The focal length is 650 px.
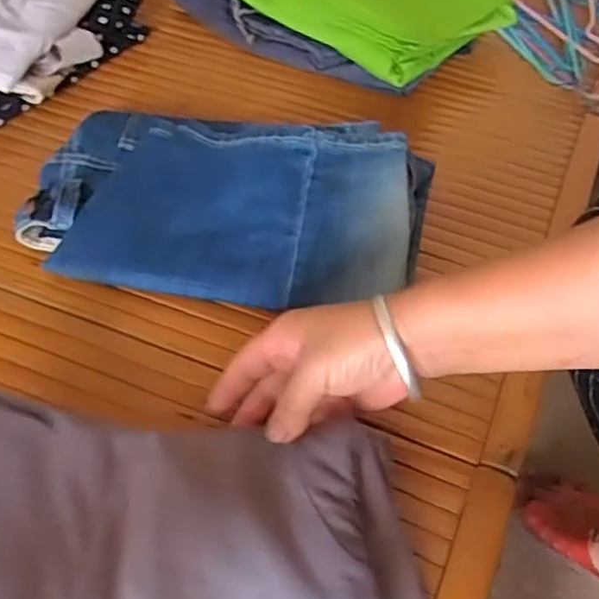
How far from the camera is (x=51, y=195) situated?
543mm

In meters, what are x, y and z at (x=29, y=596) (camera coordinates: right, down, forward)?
(-0.134, 0.149, 0.329)

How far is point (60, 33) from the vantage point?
650mm

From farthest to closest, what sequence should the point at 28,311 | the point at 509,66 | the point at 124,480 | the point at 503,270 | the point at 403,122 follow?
the point at 509,66
the point at 403,122
the point at 28,311
the point at 124,480
the point at 503,270

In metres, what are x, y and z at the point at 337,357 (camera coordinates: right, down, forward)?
(0.020, 0.032, 0.350)

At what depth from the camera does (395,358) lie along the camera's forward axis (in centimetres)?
34.7

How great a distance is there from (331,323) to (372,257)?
13.3 centimetres

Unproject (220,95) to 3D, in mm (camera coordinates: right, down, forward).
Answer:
(-79, -206, 671)

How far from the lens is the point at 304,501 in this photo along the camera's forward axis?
352 millimetres

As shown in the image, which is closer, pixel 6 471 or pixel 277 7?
pixel 6 471

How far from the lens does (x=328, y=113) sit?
67.3 cm

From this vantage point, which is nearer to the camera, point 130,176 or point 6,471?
point 6,471

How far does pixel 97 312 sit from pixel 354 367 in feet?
0.747

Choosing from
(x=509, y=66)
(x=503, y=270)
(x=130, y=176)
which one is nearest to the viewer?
(x=503, y=270)

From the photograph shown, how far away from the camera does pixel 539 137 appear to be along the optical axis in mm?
643

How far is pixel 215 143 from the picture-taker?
574mm

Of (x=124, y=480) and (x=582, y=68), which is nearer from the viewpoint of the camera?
(x=124, y=480)

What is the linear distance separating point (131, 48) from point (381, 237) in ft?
1.337

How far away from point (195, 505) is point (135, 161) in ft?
1.046

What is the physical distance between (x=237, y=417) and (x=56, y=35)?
44.2 cm

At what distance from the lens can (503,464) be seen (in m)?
0.401

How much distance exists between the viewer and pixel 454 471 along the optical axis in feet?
1.337

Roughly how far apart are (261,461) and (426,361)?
0.111m
